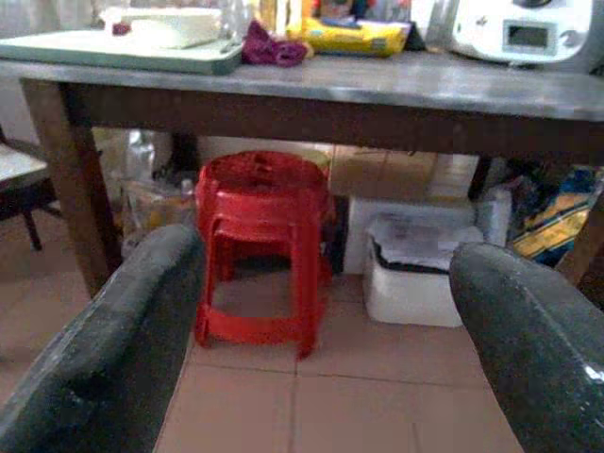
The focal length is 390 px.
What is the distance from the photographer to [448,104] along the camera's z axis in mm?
552

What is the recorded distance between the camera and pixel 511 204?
114.6 centimetres

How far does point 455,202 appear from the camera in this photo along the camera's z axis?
1157 millimetres

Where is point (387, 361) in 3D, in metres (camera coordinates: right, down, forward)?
(0.208, 0.354, 0.994)

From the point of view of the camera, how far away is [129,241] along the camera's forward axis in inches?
42.54

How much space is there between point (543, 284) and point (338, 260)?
1208 mm

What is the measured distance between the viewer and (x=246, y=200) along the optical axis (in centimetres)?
78.9

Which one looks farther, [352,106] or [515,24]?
[515,24]

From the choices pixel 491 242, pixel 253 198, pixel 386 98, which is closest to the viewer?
pixel 386 98

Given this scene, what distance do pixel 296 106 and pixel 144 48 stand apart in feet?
0.84

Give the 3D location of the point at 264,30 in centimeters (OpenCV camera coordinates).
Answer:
(-7.7, -35.4, 69.8)

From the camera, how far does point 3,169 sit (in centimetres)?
89.5

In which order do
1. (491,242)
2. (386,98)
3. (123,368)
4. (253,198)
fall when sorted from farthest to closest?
1. (491,242)
2. (253,198)
3. (386,98)
4. (123,368)

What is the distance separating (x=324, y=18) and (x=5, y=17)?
972mm

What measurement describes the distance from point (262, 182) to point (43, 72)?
0.43 meters

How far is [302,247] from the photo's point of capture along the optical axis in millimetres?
843

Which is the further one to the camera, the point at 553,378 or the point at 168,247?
the point at 168,247

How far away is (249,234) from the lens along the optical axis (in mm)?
808

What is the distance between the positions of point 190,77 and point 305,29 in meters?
0.35

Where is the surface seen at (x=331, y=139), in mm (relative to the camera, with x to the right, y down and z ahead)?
(40, -138, 616)

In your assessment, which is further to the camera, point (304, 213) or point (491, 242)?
point (491, 242)

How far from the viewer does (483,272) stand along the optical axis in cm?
8.6

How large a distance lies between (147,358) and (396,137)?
0.59 meters
